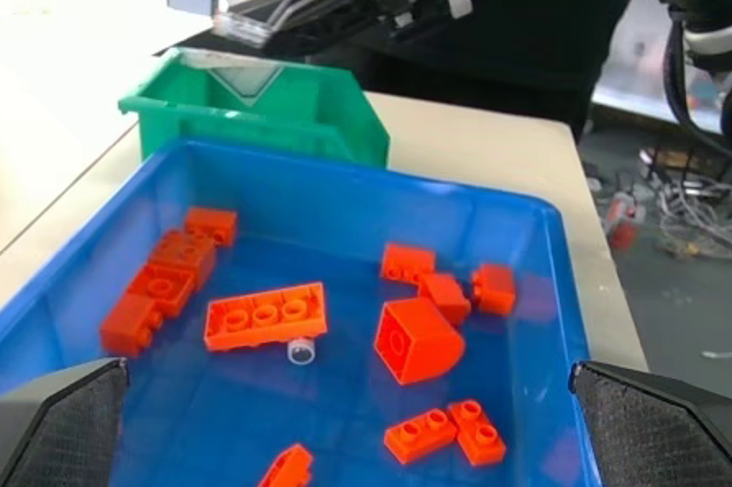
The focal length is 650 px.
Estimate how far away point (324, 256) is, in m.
0.39
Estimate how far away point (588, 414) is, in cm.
9.9
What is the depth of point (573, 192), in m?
0.53
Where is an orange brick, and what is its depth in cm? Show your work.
Pixel: (429, 432)
Endpoints: (391, 450), (450, 420)
Span in pixels = √((450 - 391)² + (450 - 420)²) = 66 px
Actual span ≈ 2.9 cm
Distance from the camera = focal length · actual span / span in pixels = 650 · 2.9 / 66 = 28.6 cm
